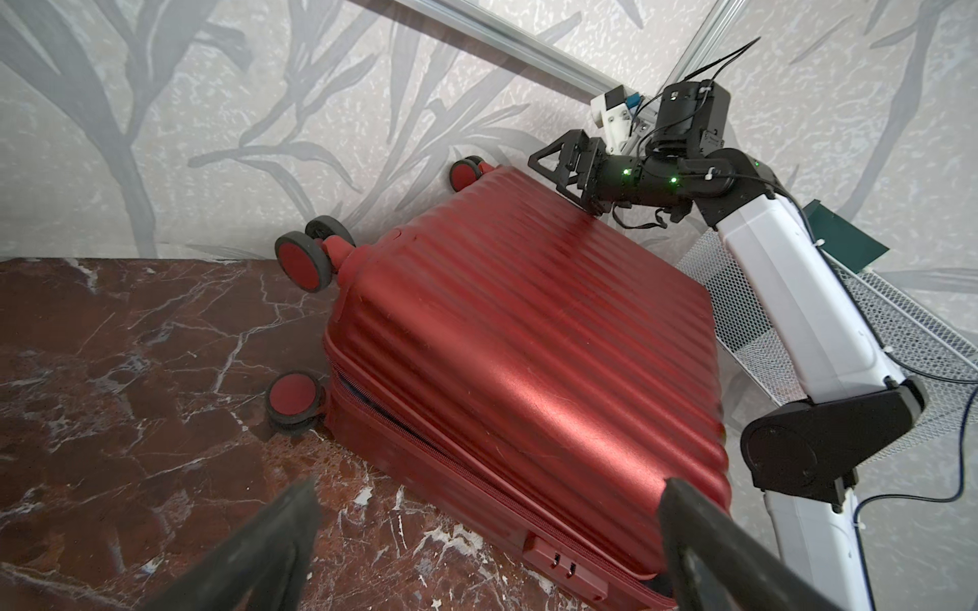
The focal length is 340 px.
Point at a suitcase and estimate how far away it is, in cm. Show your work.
Position in the image: (521, 344)
Endpoints: (342, 253), (730, 498)
Size in pixels = sqrt((730 - 342)^2 + (498 - 253)^2) = 459 px
Real size ≈ 38.9 cm
Depth = focal length * real size / size in pixels = 340 * 38.9 / 459 = 28.8 cm
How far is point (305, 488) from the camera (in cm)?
9.1
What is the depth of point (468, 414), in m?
0.30
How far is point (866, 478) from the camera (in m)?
0.51
